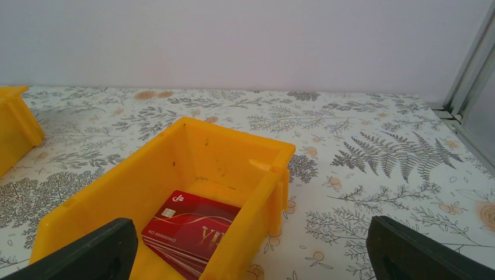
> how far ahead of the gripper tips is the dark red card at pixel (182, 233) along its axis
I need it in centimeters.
The dark red card at pixel (182, 233): 8.4 centimeters.
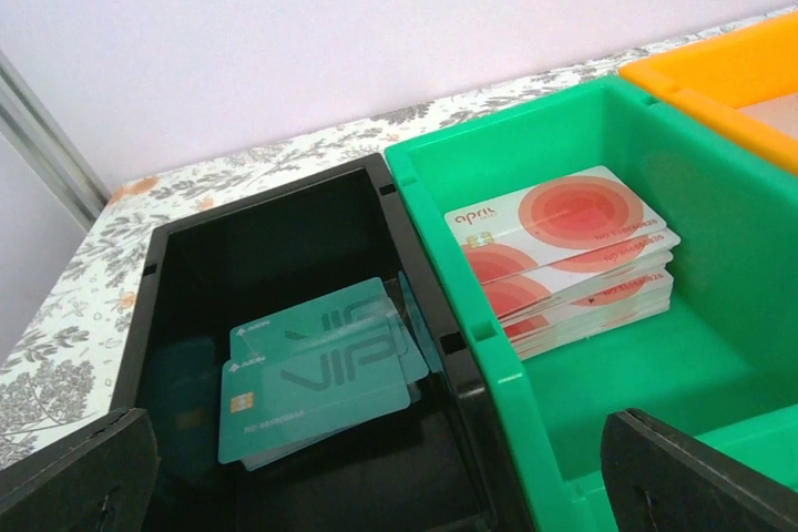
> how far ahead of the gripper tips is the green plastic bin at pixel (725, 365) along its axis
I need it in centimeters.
The green plastic bin at pixel (725, 365): 8.9 centimeters.
